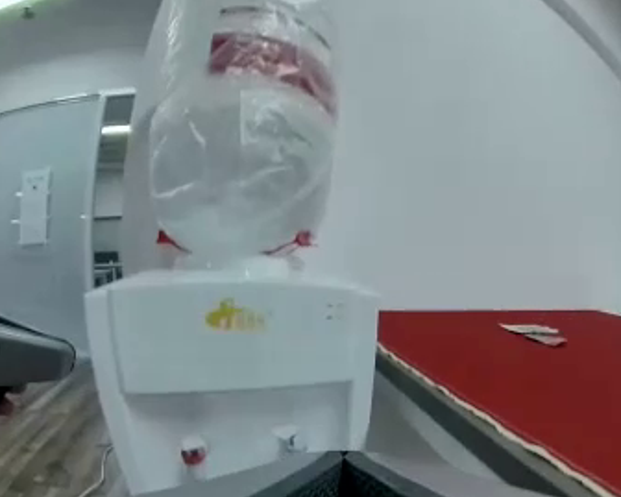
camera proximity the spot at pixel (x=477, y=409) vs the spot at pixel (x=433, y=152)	The spot at pixel (x=477, y=409)
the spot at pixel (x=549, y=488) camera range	8.4 cm
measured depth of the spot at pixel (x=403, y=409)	28.3 cm
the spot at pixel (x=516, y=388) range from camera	19.3 cm
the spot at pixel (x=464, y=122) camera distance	66.6 cm
